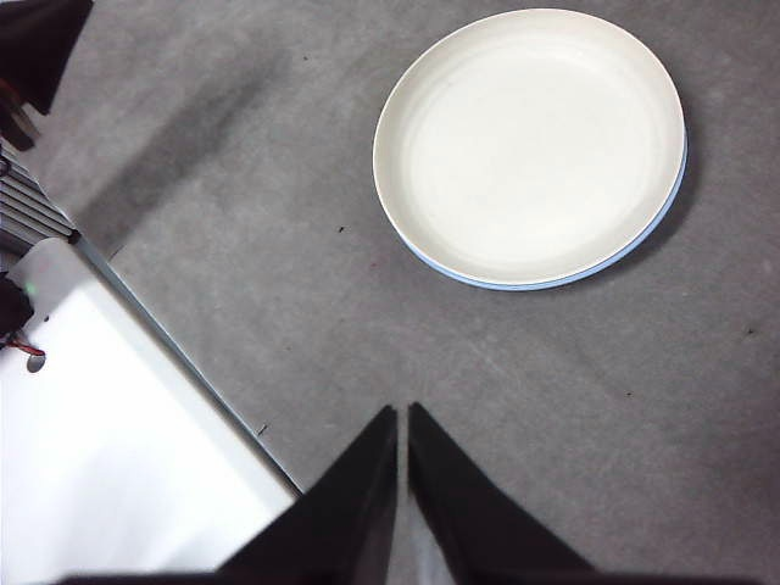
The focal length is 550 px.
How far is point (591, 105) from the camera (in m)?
0.386
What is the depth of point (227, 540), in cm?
35.8
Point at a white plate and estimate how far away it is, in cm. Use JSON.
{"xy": [530, 146], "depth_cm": 39.0}
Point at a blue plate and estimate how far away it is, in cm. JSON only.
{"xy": [555, 279], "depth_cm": 33.7}
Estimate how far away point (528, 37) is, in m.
0.408
